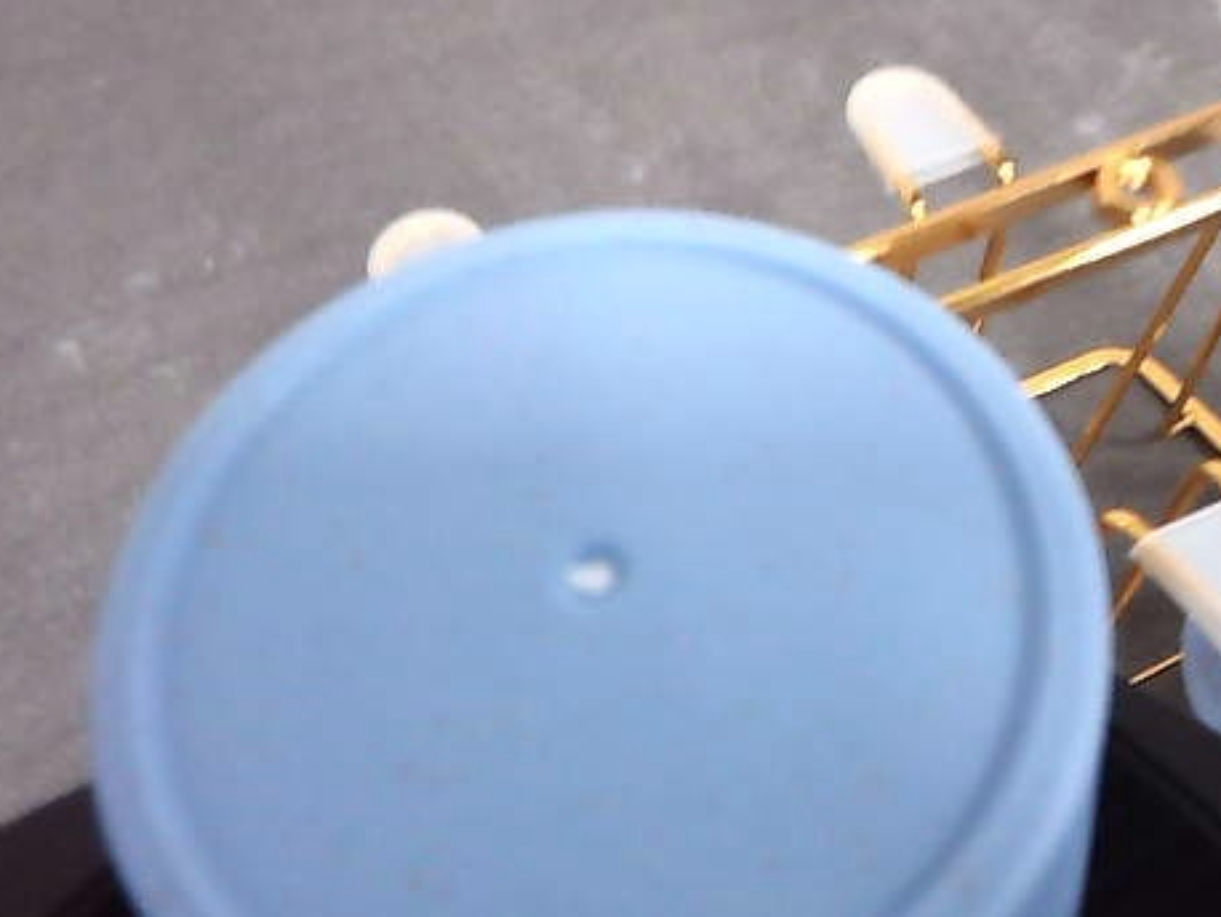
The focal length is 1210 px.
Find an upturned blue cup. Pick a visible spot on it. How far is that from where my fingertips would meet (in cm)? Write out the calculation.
Where the fingertips would meet: pixel (682, 667), depth ~ 13.3 cm
Upturned blue cup: pixel (598, 635), depth ~ 7.6 cm
Ahead = object depth - fingertip depth = 7.6 - 13.3 = -5.7 cm
Right of the fingertips ~ -0.5 cm
Down from the fingertips ~ -1.4 cm
Straight-line distance = sqrt(ahead**2 + right**2 + down**2) = sqrt((-5.7)**2 + (-0.5)**2 + (-1.4)**2) = 5.9 cm
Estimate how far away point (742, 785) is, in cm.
7.0
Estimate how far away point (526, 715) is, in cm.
7.3
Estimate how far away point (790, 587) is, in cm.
7.7
